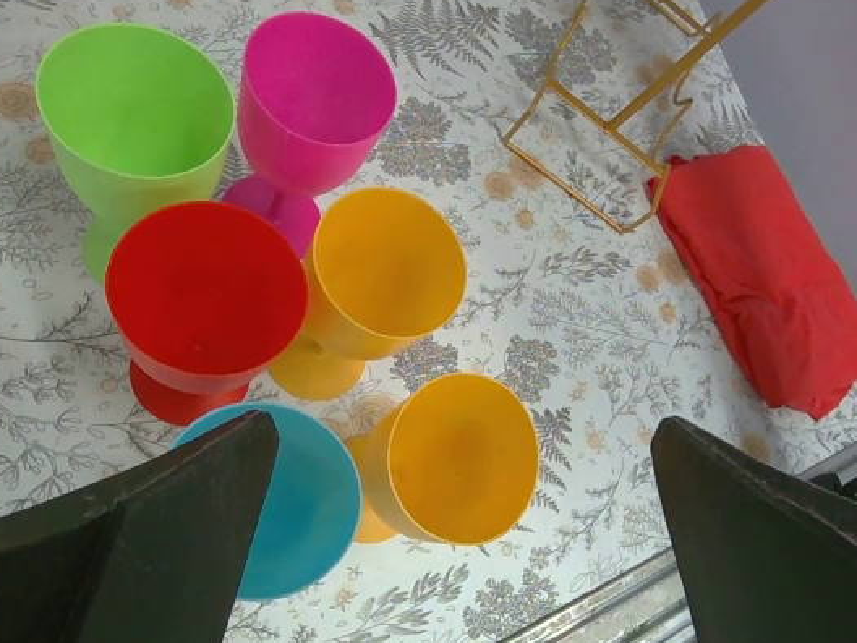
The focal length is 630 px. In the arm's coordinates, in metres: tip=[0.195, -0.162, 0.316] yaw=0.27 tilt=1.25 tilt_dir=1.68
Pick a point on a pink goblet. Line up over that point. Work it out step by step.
Pink goblet: at (318, 85)
Where the gripper would land: (305, 499)
Error right in the image ≈ -0.011 m (as if seen from straight overhead; perspective puts the point's pixel right of the landing spot)
Error up in the image ≈ 0.249 m
Image right, in the arm's axes = (cos(yaw), sin(yaw)) = (cos(0.27), sin(0.27)) = (0.964, 0.267)
Image up, in the arm's axes = (-sin(yaw), cos(yaw)) = (-0.267, 0.964)
Move = error right * image right + error up * image up = -0.011 * (0.964, 0.267) + 0.249 * (-0.267, 0.964) = (-0.077, 0.237) m
Goal = tip + move = (0.195, -0.162) + (-0.077, 0.237) = (0.118, 0.075) m
Length of the move = sqrt((-0.077)^2 + 0.237^2) = 0.249 m
Already lined up (within 0.02 m)? 0.249 >= 0.02, so no
